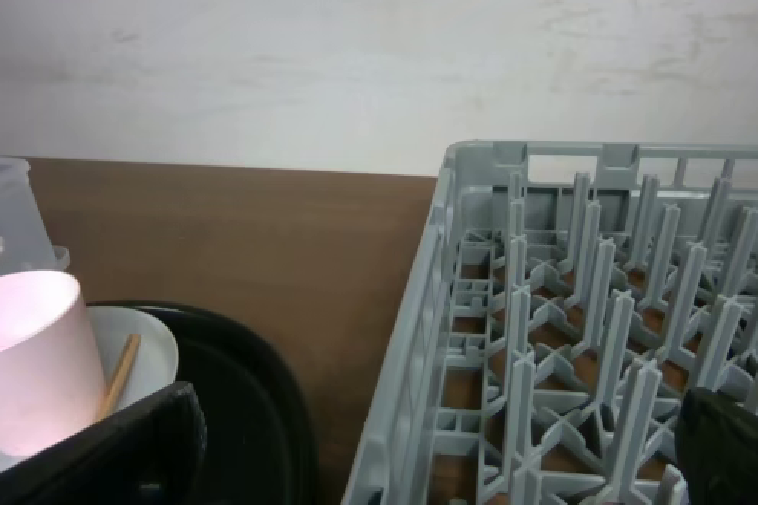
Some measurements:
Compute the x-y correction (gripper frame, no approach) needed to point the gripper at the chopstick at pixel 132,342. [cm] 21.5 left, 14.6 down
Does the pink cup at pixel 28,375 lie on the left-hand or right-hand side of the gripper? left
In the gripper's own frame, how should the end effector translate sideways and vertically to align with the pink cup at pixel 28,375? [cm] 21.5 left, 10.7 down
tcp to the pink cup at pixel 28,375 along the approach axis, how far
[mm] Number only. 129
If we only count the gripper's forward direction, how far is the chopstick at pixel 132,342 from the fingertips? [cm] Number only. 20.8
